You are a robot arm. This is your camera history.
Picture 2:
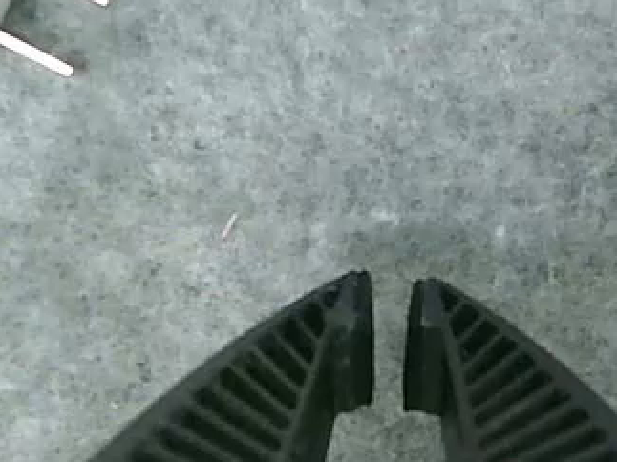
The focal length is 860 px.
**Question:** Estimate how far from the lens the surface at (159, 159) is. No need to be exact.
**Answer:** The surface at (159, 159) sits about 14 cm away.

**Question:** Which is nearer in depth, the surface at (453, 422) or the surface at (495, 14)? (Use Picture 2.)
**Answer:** The surface at (453, 422) is closer.

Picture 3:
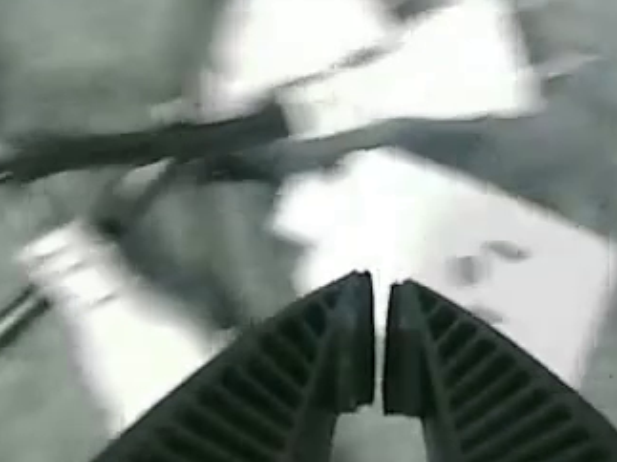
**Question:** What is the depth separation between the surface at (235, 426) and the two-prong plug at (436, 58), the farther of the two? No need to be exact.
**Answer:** My estimate is 5 cm.

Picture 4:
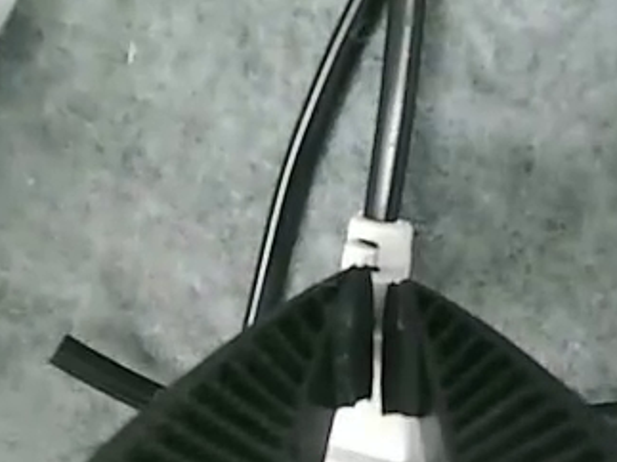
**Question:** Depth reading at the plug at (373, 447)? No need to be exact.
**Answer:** I'd say 13 cm.

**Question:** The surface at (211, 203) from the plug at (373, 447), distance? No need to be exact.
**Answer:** It comes to 4 cm.

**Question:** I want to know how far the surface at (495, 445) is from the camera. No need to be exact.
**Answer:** 10 cm.

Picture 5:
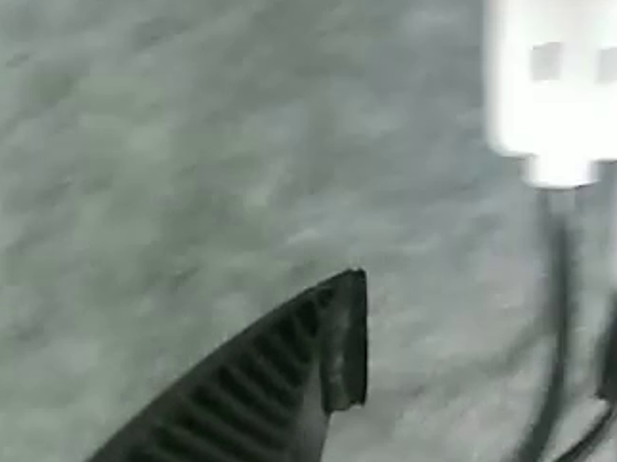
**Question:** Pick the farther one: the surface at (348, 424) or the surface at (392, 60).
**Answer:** That's the surface at (348, 424).

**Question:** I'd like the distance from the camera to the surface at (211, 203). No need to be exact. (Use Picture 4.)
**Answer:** That's 13 cm.

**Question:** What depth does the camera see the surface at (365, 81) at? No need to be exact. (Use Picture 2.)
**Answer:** It's 14 cm away.

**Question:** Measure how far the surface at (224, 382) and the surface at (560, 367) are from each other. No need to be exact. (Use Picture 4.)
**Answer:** About 6 cm apart.

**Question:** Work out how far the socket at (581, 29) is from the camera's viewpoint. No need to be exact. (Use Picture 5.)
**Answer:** Close to 15 cm.

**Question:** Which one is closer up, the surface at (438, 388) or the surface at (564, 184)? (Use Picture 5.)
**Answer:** The surface at (564, 184) is nearer the lens.

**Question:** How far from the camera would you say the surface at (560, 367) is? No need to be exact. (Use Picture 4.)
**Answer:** I'd estimate 13 cm.

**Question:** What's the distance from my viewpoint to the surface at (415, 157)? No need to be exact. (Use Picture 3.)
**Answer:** It's about 16 cm away.

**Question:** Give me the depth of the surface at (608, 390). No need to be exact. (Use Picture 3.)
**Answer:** I'd estimate 17 cm.

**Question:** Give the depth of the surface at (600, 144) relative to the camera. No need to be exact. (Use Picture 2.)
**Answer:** Roughly 14 cm from the viewpoint.

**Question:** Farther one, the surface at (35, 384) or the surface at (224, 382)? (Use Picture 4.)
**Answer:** The surface at (35, 384) is the more distant one.

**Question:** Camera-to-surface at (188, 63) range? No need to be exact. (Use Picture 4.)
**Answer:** The depth is 13 cm.

